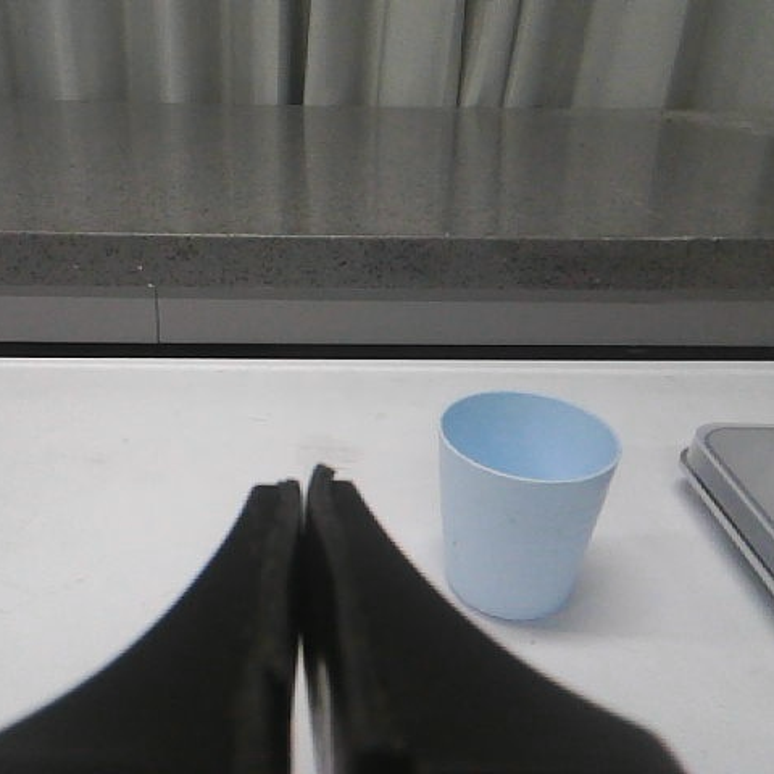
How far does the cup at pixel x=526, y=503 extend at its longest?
roughly 10.2 cm

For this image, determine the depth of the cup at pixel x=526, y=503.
roughly 31.7 cm

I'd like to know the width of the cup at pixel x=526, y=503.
roughly 6.7 cm

